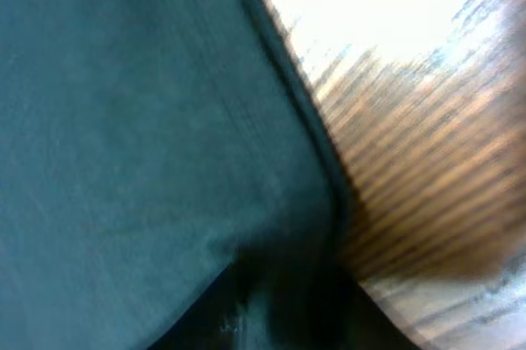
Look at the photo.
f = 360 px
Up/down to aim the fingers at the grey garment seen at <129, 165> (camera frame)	Up.
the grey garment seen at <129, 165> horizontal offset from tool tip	5 centimetres to the left.
